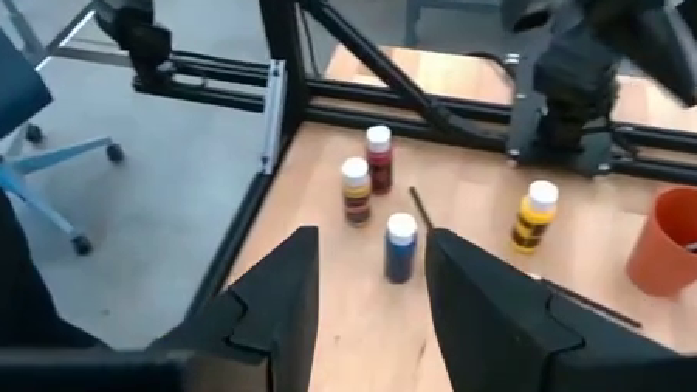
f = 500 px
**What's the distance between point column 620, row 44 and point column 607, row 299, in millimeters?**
338mm.

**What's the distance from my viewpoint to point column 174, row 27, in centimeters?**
233.0cm.

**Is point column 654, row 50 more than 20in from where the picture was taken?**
No.

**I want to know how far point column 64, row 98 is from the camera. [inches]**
81.6in.

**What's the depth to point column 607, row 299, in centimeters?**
55.3cm.

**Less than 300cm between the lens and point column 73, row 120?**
Yes.

